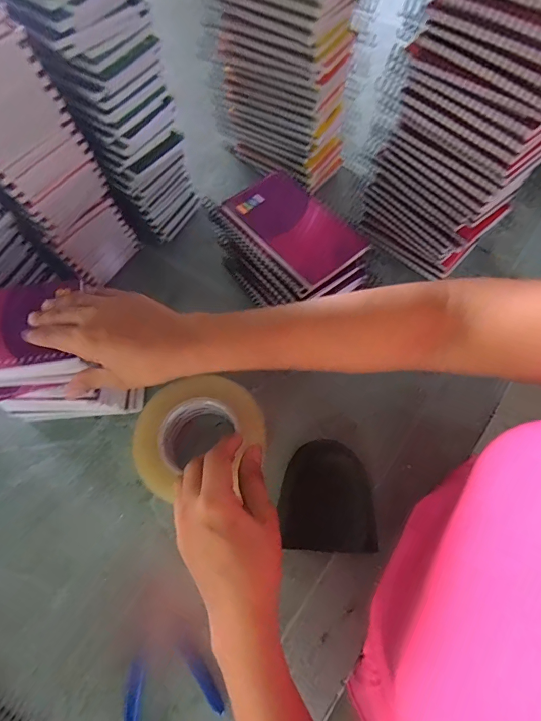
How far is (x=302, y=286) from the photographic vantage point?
37.0 centimetres

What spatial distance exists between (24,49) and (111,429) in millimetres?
353

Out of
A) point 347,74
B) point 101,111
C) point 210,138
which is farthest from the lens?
point 210,138

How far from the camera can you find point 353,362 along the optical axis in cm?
30.7

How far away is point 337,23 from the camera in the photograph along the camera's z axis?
47.0cm

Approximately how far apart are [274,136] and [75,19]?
27.1 cm

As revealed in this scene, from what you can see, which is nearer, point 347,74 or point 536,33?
point 536,33

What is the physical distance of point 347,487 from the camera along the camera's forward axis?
1.306ft

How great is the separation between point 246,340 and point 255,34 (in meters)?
0.385

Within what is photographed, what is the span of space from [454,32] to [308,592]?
50.8 centimetres

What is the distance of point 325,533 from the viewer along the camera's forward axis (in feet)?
1.244

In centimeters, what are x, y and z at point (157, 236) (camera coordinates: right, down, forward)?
(-15.4, -16.9, 54.3)

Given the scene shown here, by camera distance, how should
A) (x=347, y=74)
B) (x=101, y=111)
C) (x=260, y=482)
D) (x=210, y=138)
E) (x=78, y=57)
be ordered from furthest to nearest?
(x=210, y=138) > (x=347, y=74) > (x=101, y=111) > (x=78, y=57) > (x=260, y=482)

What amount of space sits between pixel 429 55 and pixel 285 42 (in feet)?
0.545

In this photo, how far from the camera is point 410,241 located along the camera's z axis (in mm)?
502

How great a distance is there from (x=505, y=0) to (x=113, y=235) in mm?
441

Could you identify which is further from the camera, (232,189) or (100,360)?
(232,189)

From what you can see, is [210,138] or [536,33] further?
[210,138]

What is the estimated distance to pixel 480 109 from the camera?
0.351 meters

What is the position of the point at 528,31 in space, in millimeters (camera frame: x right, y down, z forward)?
(194, -248, 299)

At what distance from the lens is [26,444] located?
44.7 centimetres

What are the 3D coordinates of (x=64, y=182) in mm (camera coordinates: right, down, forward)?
(-213, -184, 413)

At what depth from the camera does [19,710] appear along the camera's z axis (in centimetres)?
35.1
